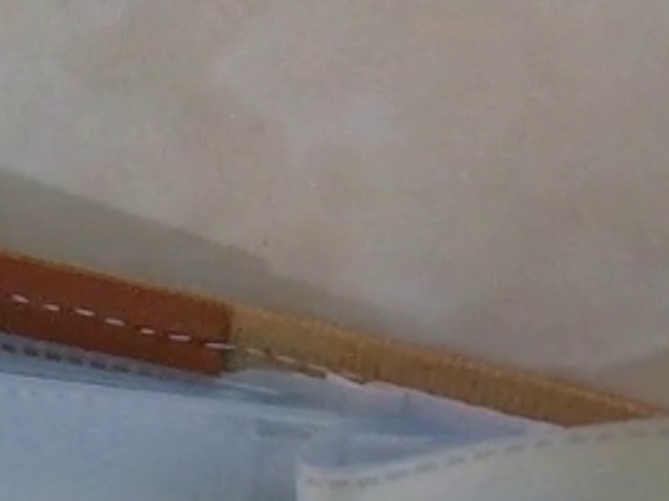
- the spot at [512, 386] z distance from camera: 8.3 cm
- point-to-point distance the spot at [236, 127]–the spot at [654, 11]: 3.7 cm
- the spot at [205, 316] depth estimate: 9.0 cm
